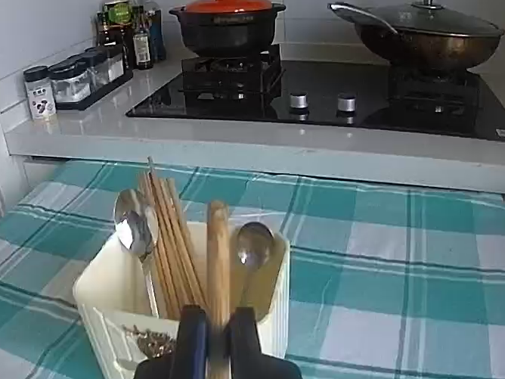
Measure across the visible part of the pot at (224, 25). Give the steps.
True size ≈ 20.0 cm
Opposite edges: (178, 21), (275, 21)
Size in the image = 275 − 178 = 97 px
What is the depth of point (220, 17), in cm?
86.4
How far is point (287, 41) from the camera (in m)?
1.18
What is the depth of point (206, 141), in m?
0.75
